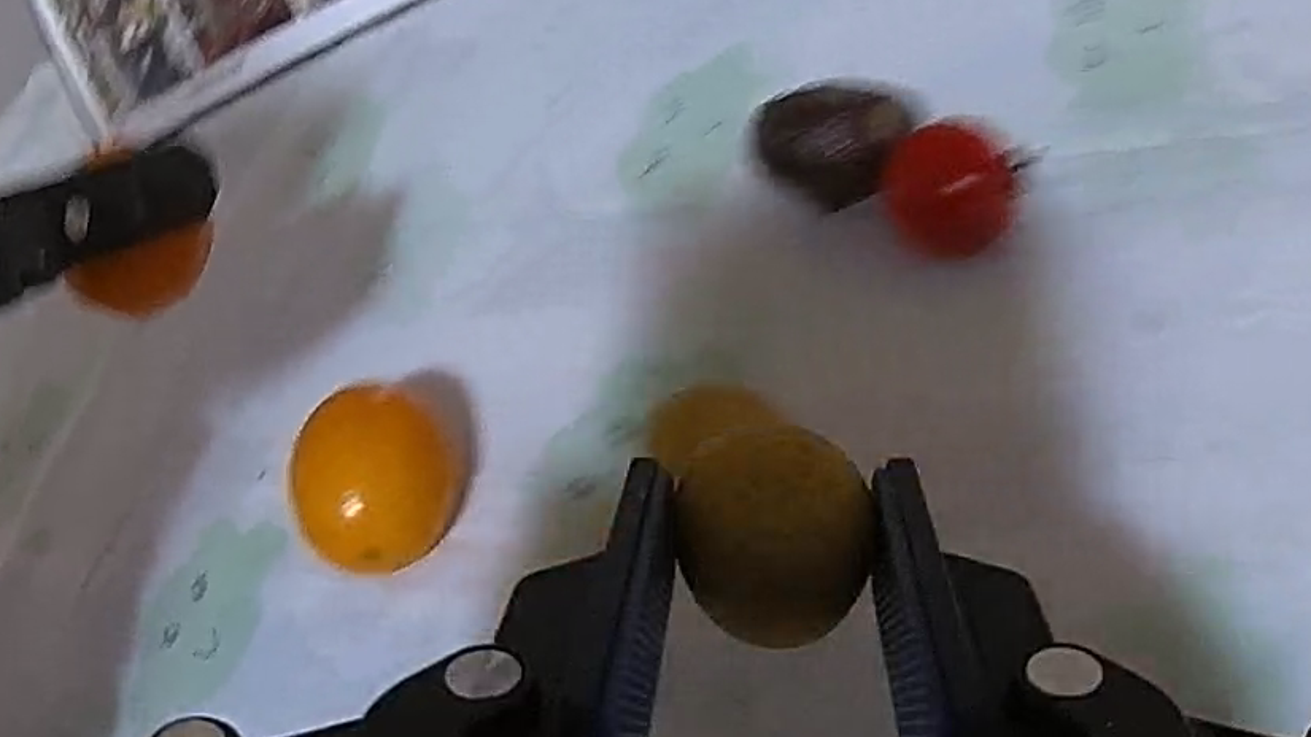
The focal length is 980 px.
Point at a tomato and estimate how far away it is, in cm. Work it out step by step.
Location: (946, 185)
Endpoints: (949, 121), (949, 258)
Apparent size = 258 - 121 = 137 px
Actual size ~ 2.9 cm
Depth = focal length * actual size / apparent size = 980 * 2.9 / 137 = 20.7 cm
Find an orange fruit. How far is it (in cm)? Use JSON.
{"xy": [372, 464], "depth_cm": 18.0}
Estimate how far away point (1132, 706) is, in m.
0.07
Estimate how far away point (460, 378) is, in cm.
23.3
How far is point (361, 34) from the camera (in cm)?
42.1
